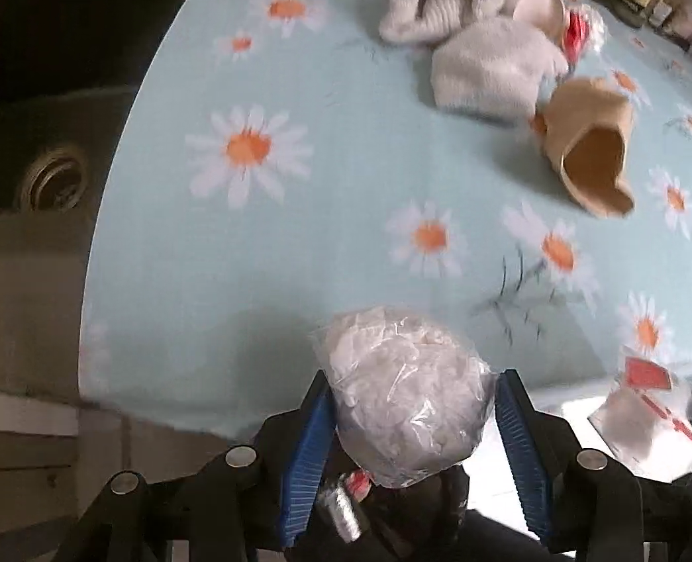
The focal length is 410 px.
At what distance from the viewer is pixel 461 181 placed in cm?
20.6

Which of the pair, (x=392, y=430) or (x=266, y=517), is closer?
(x=266, y=517)

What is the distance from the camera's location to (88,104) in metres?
0.416

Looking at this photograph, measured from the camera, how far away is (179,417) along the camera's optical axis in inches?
5.95

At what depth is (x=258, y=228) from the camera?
0.597 feet

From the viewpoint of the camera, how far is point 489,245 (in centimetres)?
19.4

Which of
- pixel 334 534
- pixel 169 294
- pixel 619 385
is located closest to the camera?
pixel 619 385

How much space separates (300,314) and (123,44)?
1.407 feet

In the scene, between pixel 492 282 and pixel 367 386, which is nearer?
pixel 367 386

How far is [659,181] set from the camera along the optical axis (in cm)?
23.8

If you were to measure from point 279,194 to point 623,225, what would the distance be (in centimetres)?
20.8

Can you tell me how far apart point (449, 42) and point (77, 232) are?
406mm

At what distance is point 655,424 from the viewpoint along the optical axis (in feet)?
0.364

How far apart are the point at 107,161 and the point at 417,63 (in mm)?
362

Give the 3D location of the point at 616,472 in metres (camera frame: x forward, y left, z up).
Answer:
(0.062, -0.052, -0.039)

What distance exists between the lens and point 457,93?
0.685 ft

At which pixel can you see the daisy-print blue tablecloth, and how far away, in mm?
[319, 102], 213 mm

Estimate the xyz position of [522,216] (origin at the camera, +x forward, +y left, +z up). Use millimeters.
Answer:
(204, -94, 35)
